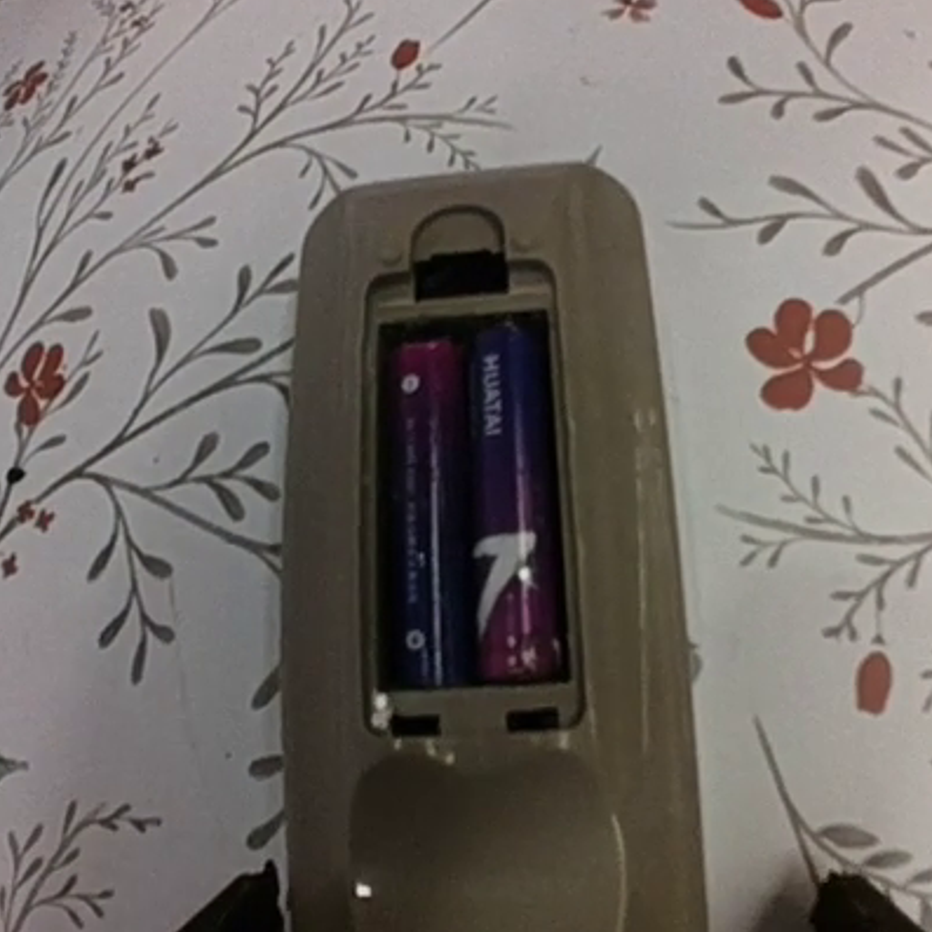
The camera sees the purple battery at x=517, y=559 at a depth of 3.5 in.
